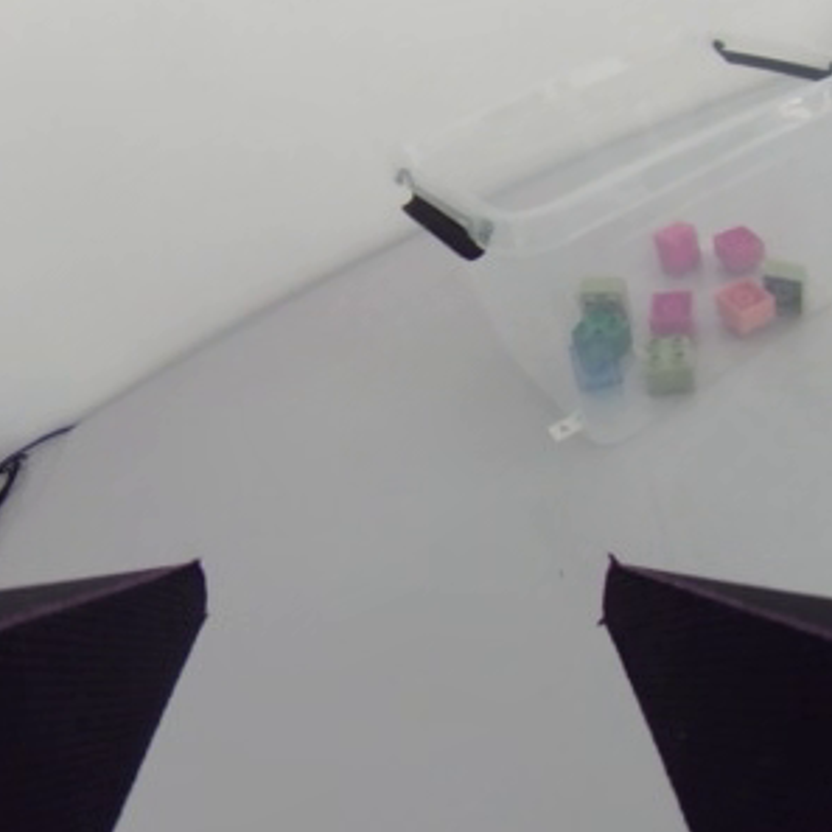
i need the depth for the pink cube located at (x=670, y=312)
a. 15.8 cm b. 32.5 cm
b
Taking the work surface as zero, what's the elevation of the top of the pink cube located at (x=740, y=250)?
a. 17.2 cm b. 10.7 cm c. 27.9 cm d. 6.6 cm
b
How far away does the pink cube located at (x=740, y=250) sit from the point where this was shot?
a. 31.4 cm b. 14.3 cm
a
